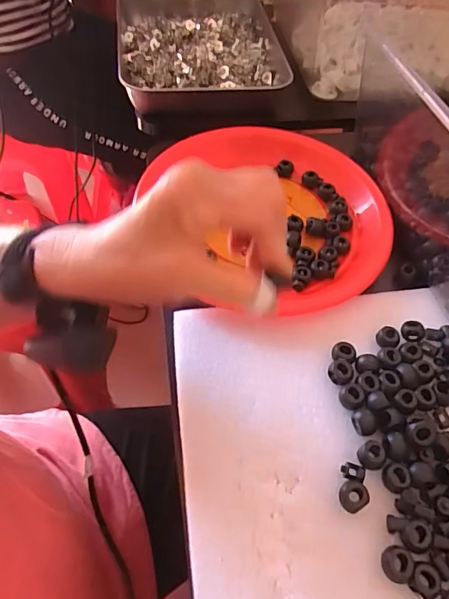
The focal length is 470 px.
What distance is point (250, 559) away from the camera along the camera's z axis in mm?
285

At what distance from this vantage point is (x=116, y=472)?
0.47m

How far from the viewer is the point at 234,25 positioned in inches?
24.05

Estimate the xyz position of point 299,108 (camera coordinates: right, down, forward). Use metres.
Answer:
(0.090, -0.229, 0.535)

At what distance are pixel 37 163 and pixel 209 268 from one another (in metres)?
0.82

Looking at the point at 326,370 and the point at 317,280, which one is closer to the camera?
the point at 326,370

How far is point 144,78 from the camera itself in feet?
1.80

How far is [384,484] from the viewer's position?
0.984 feet

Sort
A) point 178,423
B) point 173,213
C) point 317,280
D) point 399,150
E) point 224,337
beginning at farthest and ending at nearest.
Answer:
point 399,150 → point 317,280 → point 224,337 → point 178,423 → point 173,213

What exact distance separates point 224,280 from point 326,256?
0.559 ft

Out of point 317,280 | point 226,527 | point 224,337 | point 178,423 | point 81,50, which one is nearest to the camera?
point 226,527

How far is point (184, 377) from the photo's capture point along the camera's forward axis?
0.34m

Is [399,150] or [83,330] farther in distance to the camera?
[399,150]

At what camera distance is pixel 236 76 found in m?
0.54

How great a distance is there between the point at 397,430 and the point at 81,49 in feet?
2.94

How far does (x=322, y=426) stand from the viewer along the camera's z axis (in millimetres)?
323

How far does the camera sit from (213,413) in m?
0.33

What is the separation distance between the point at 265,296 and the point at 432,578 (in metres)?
0.18

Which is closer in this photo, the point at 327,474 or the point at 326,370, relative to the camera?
the point at 327,474

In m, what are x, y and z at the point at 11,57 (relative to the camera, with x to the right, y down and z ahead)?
(-0.362, -0.416, 0.788)

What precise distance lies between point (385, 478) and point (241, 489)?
90mm

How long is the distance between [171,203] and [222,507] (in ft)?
0.61

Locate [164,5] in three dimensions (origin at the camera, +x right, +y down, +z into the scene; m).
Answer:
(-0.084, -0.414, 0.625)
